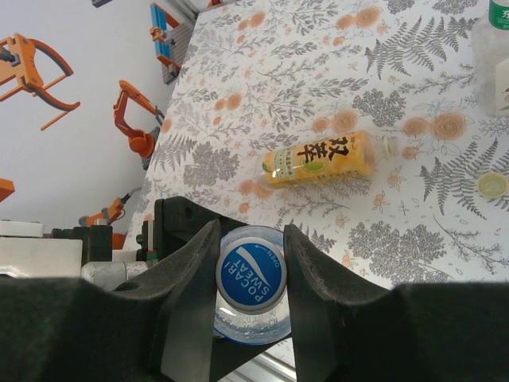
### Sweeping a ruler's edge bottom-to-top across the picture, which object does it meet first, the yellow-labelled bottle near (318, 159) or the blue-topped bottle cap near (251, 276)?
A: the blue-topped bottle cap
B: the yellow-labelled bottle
A

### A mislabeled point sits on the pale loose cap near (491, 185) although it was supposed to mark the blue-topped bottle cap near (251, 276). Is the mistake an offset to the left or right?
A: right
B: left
A

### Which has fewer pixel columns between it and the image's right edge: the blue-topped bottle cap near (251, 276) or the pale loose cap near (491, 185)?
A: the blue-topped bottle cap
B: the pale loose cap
B

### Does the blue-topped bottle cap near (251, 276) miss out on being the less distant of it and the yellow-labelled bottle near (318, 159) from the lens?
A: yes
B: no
B

